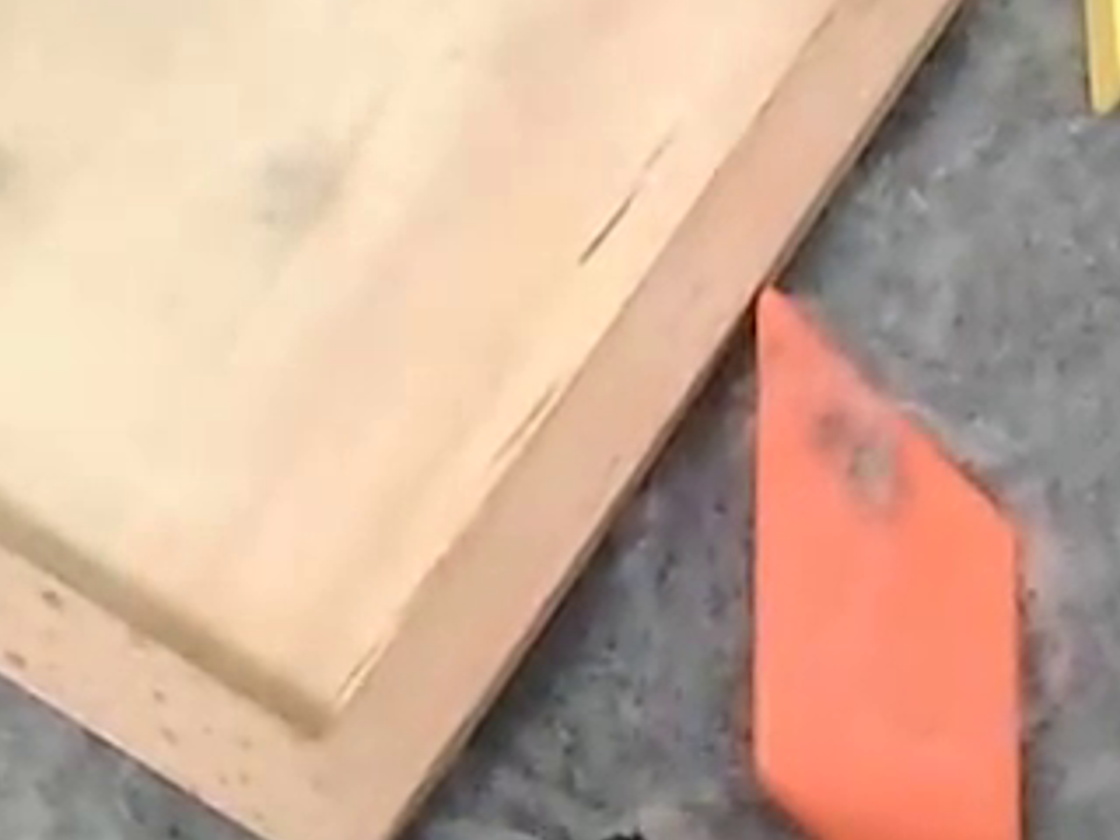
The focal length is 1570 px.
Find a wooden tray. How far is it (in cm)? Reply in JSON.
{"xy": [194, 232], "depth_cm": 15.3}
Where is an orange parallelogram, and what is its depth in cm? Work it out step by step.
Pixel: (887, 677)
Endpoints: (757, 661), (1020, 661)
Size in pixels = 1020 - 757 = 263 px
True size ~ 2.5 cm
Distance = focal length * true size / size in pixels = 1570 * 2.5 / 263 = 14.9 cm
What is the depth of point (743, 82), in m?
0.163
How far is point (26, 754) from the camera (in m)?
0.146
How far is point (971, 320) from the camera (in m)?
0.165
